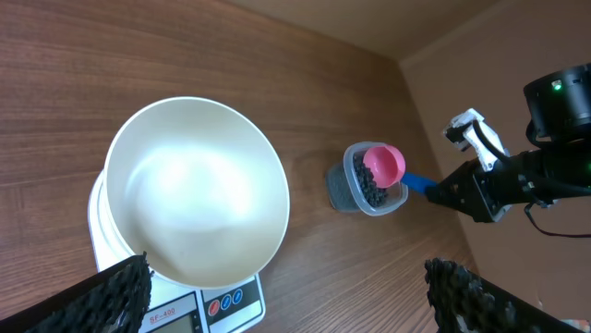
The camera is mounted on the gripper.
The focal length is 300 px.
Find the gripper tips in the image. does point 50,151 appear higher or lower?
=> higher
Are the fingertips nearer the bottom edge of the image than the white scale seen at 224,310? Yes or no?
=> no
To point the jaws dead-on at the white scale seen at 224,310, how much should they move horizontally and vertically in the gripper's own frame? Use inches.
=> left 2.9 / down 7.9
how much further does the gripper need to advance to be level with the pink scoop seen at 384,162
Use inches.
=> 15.2
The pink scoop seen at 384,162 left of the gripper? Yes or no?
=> no
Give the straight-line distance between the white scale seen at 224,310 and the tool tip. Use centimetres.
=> 25.7
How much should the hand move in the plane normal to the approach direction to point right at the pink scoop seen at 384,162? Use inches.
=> right 5.8 / down 5.6
